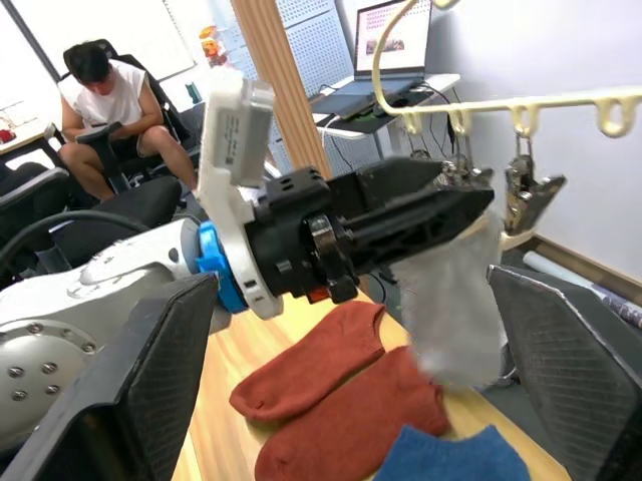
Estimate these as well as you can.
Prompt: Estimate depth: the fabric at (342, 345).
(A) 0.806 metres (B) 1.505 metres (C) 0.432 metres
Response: C

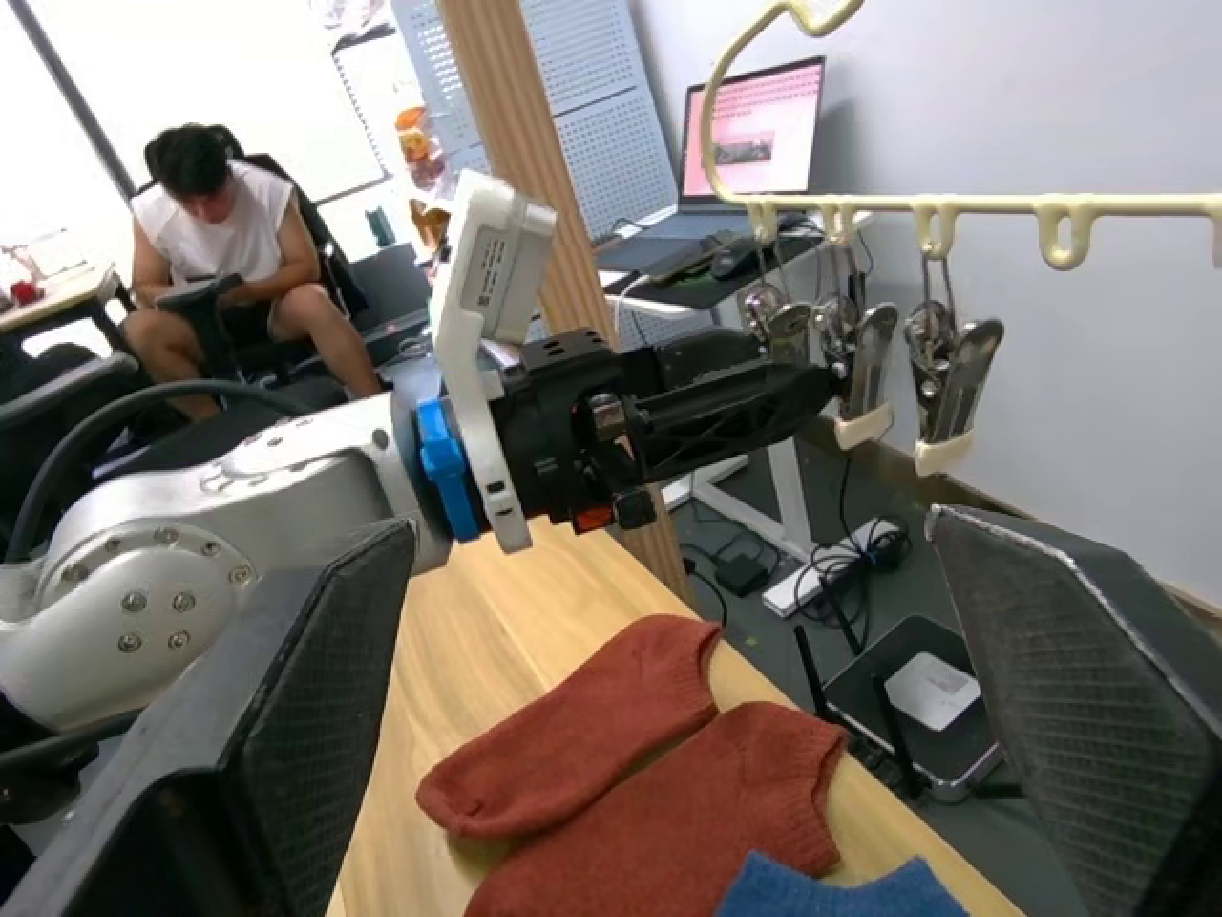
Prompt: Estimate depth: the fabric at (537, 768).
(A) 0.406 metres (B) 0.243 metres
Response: A

